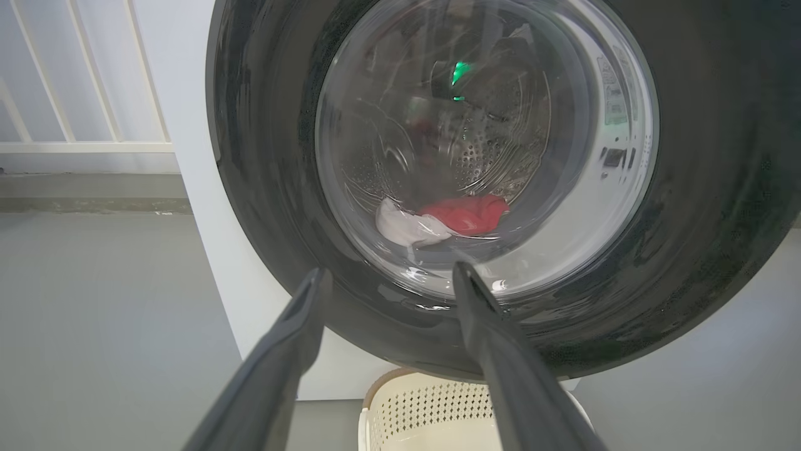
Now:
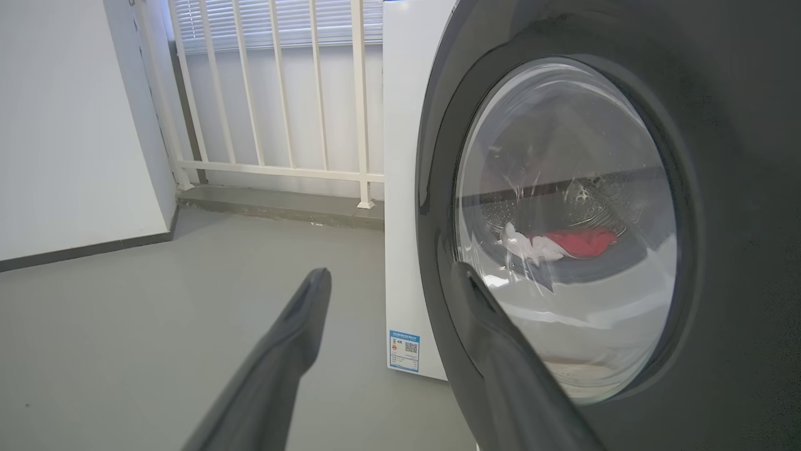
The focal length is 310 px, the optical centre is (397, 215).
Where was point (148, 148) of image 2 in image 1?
out of view
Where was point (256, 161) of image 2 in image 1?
[62, 137]
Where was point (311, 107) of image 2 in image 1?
[127, 56]
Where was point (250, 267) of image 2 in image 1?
[63, 287]
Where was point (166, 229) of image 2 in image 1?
out of view
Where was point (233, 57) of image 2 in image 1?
out of view
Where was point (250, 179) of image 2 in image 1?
[62, 162]
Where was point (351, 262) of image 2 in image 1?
hidden
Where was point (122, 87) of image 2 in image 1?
out of view
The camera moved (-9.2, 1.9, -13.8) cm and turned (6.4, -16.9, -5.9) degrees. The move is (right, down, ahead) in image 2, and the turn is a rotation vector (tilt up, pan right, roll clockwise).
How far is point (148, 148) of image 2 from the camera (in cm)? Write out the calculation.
In image 1: out of view, so can't triangulate
Estimated depth ~ 116.0 cm
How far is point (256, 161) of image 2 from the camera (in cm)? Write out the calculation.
In image 1: (62, 137)
Lens distortion: too large to triangulate
Estimated depth ~ 134.4 cm
